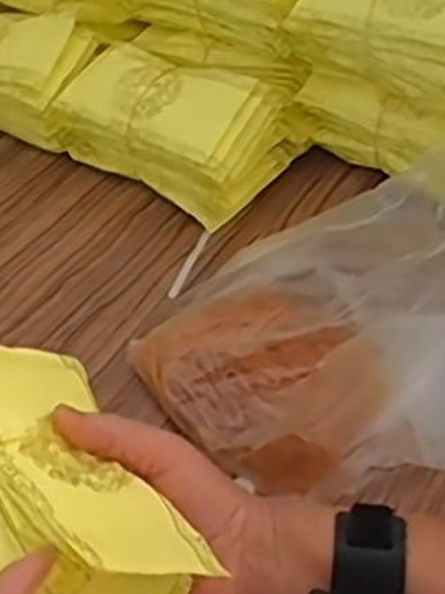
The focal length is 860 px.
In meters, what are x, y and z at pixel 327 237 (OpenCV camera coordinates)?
(0.073, -0.041, 0.598)

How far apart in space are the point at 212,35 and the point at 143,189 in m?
0.147

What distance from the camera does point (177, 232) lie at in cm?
70.1

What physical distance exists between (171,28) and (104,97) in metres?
0.108

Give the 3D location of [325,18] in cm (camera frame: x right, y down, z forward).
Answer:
(7.7, -20.9, 62.3)

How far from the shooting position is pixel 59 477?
410 mm

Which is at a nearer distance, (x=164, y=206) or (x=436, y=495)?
(x=436, y=495)

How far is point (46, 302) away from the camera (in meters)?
0.671

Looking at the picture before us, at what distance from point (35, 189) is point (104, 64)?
12.6 centimetres

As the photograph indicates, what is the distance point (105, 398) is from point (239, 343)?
10.0cm

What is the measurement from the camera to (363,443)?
47.6 centimetres

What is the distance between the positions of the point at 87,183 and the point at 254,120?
0.554ft

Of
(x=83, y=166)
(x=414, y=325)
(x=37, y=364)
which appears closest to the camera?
(x=37, y=364)

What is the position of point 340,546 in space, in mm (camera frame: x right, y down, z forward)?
(59, 121, 436)

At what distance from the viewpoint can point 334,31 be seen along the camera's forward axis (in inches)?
24.58

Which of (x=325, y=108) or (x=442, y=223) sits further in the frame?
(x=325, y=108)

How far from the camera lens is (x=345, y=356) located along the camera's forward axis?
0.547m

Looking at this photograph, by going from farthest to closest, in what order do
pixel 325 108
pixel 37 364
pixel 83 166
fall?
pixel 83 166
pixel 325 108
pixel 37 364

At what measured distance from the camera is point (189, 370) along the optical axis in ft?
1.886

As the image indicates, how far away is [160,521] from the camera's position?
423 mm

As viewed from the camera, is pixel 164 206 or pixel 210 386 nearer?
pixel 210 386

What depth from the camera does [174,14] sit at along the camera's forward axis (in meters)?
0.743

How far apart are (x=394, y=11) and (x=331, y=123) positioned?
0.124 metres
